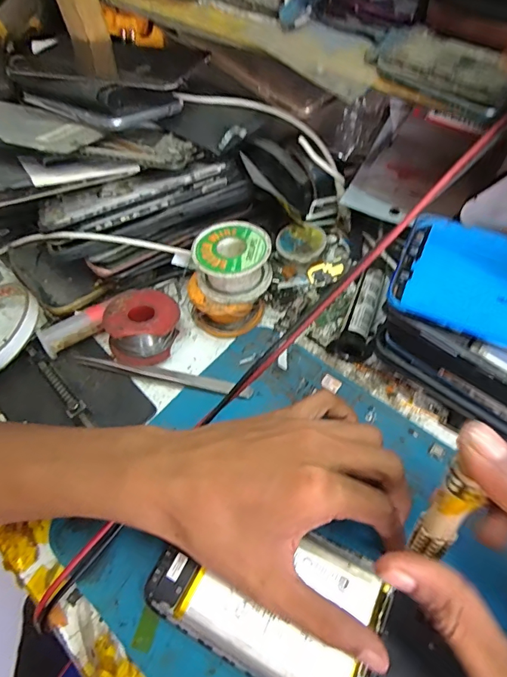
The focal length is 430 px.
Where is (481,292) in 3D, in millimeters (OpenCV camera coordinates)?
(126, -26, 239)

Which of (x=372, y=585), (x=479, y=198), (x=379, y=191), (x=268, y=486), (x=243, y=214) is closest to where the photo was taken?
(x=268, y=486)

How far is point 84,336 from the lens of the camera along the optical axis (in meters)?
0.320

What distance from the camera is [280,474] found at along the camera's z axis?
19.4 cm

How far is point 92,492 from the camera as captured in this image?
0.701ft

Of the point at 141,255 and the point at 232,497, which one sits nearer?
the point at 232,497

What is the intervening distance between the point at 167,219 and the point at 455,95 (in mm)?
207

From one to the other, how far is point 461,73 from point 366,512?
0.708ft

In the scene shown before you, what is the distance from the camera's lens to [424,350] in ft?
0.825

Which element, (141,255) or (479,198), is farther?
(141,255)

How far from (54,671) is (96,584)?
304mm

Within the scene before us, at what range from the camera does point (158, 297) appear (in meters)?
0.317

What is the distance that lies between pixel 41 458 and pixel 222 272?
0.151 meters

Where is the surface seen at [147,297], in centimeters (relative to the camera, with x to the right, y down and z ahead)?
(-7.7, -3.0, 31.6)

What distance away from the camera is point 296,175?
0.331 meters

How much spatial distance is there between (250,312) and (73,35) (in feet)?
0.964

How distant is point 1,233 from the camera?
0.385 m

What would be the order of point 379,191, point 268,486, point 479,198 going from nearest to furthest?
point 268,486 < point 479,198 < point 379,191

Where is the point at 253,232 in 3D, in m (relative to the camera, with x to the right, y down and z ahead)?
(0.000, -0.075, 0.305)

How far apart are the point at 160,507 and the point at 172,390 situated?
0.352ft

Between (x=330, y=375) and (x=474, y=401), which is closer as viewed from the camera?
(x=474, y=401)

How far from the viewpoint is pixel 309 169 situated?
32.9 centimetres

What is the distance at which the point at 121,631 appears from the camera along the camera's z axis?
226mm
